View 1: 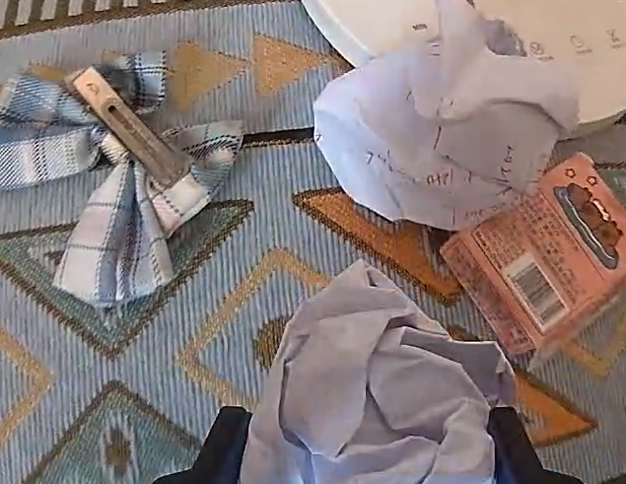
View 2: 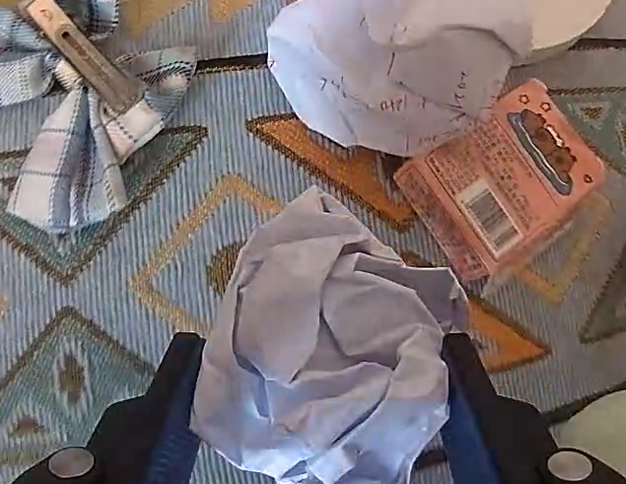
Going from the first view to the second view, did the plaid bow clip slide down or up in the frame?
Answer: Up
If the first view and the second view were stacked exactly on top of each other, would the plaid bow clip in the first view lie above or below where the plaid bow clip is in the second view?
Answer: Below
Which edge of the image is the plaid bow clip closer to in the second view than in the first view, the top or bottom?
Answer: Top
